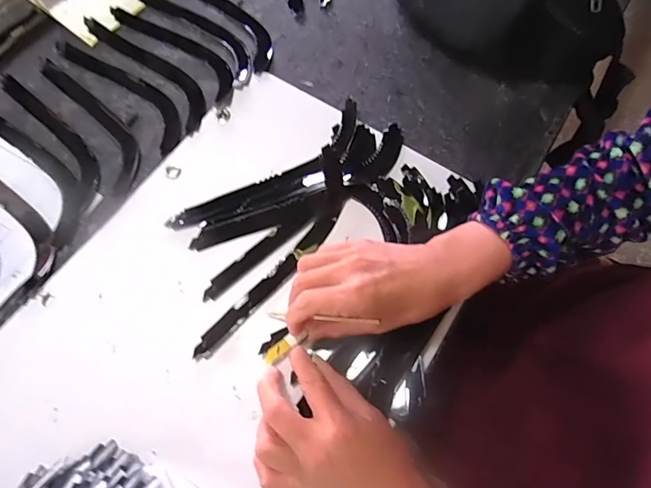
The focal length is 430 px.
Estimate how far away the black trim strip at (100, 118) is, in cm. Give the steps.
Edge pixels: (47, 59), (129, 191)
Actual size: about 16.5 cm
Size in the image = sqrt((129 - 47)^2 + (191 - 59)^2) = 155 px
Distance from the camera = focal length * actual size / size in the image = 430 * 16.5 / 155 = 45.8 cm
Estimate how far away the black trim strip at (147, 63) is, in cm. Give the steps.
Edge pixels: (90, 19), (196, 130)
Actual size: about 17.1 cm
Size in the image = sqrt((196 - 90)^2 + (130 - 19)^2) = 153 px
Distance from the camera = focal length * actual size / size in the image = 430 * 17.1 / 153 = 48.1 cm
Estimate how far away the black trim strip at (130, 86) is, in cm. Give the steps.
Edge pixels: (64, 41), (173, 150)
Actual size: about 16.6 cm
Size in the image = sqrt((173 - 64)^2 + (150 - 41)^2) = 154 px
Distance from the camera = focal length * actual size / size in the image = 430 * 16.6 / 154 = 46.4 cm
